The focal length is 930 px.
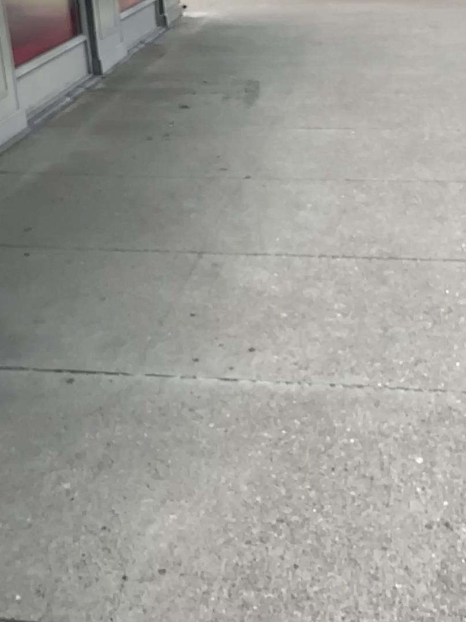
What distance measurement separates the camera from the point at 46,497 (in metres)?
2.46

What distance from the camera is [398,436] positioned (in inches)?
104

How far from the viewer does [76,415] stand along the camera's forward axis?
2.84m

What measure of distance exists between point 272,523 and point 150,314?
1325 millimetres

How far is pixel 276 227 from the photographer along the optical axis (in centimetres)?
427

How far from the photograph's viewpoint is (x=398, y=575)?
2113 millimetres

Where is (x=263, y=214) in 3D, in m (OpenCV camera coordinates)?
(0.15, -0.46, 4.44)

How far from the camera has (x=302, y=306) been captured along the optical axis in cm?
349

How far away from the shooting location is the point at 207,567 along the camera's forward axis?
2173mm

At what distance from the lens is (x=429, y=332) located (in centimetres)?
325

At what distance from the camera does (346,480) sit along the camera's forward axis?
2.47m

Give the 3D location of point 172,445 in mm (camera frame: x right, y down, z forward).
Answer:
(-171, 381, 2662)

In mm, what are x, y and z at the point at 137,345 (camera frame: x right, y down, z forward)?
(-329, 118, 3246)
